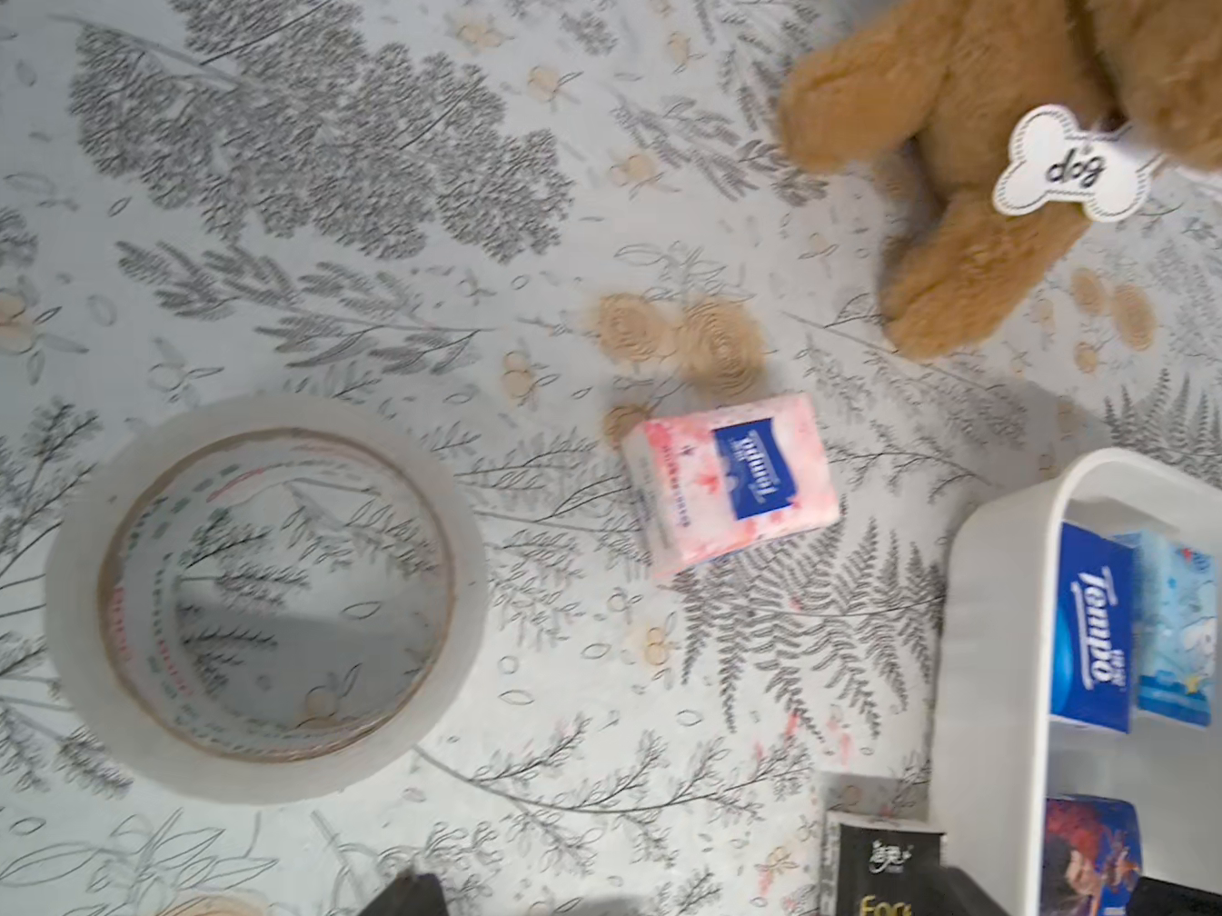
- Estimate the pink packet's real width, not how big it looks in the image.
A) 2 centimetres B) 5 centimetres
- B
- Before I go further, how long is the pink packet?
A) 8 centimetres B) 4 centimetres
- A
- What distance is the pink packet from the camera at?
A) 10 centimetres B) 23 centimetres
- B
